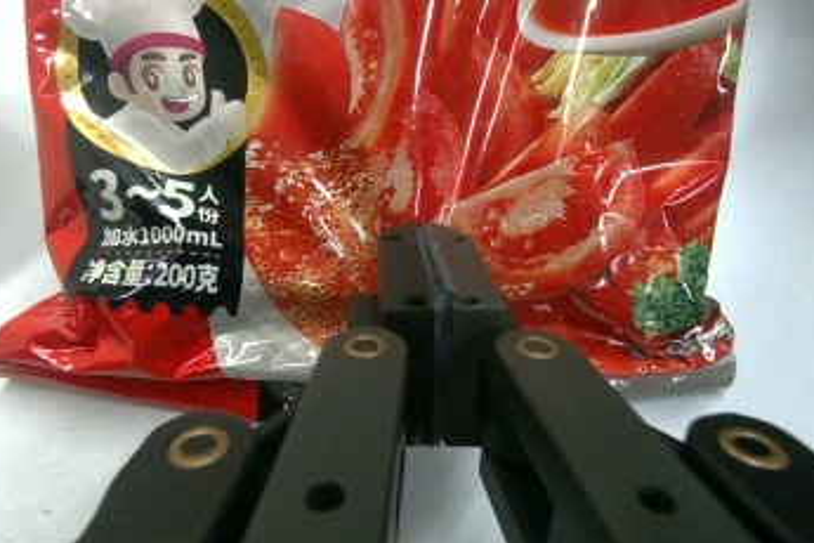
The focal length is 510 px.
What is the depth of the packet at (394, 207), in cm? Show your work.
True span ≈ 12.2 cm
Opposite edges: (46, 207), (716, 207)
Apparent span = 716 - 46 = 670 px
Depth = focal length × true span / apparent span = 510 × 12.2 / 670 = 9.3 cm
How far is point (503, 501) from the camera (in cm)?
6.9
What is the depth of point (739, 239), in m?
0.142
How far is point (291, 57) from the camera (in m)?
0.096
